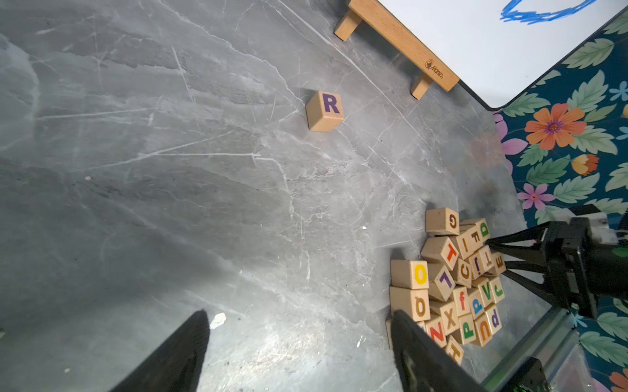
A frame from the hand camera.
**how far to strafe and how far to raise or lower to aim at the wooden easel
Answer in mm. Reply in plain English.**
189 millimeters to the right and 97 millimeters up.

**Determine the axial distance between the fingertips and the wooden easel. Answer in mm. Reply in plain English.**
About 294 millimeters along the axis.

